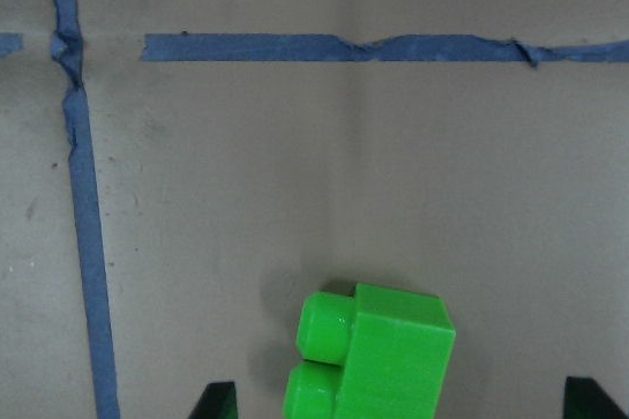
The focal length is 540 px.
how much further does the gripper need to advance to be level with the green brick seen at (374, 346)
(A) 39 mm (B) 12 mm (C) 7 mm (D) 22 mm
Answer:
A
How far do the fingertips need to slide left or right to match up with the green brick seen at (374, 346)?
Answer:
Left: 6 mm.
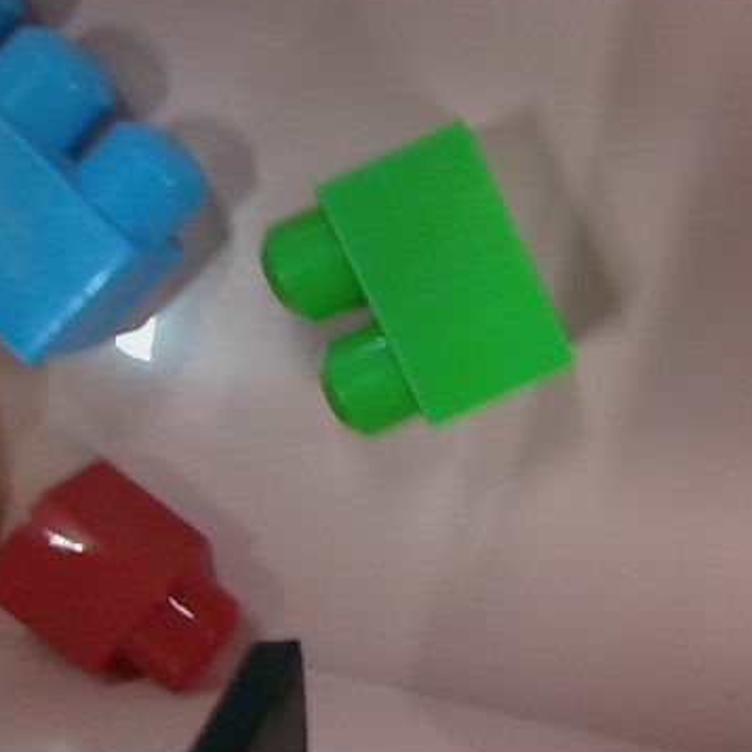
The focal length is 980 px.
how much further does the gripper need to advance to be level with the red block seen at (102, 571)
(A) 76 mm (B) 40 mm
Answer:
A
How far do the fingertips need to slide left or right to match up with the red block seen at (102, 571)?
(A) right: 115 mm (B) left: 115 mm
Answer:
B
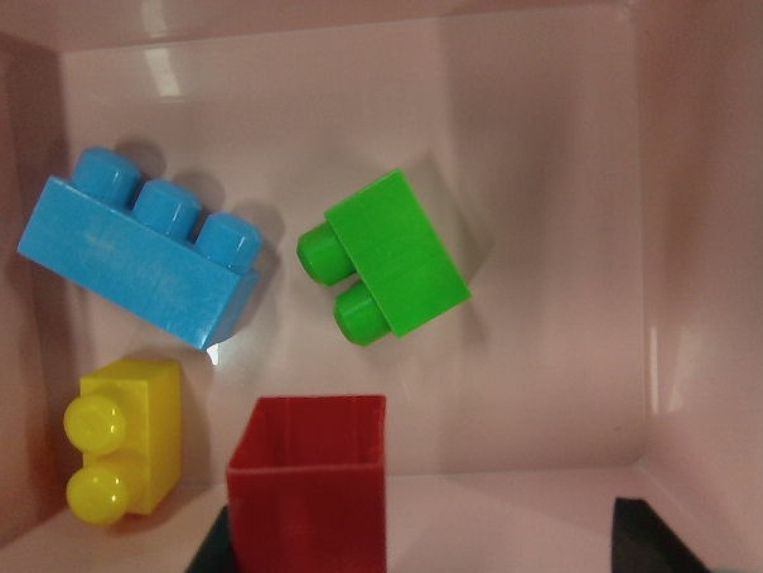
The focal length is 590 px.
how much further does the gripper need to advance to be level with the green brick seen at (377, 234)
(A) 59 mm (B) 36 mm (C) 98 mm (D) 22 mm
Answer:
C
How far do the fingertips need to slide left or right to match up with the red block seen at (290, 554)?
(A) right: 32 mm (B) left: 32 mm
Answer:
B
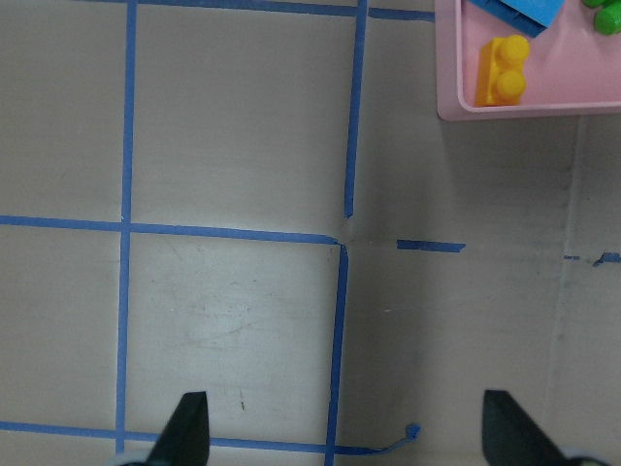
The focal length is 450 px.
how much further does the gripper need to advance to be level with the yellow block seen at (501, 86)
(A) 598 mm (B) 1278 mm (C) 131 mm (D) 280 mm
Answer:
D
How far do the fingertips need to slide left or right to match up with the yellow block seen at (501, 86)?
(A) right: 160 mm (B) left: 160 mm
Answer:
A
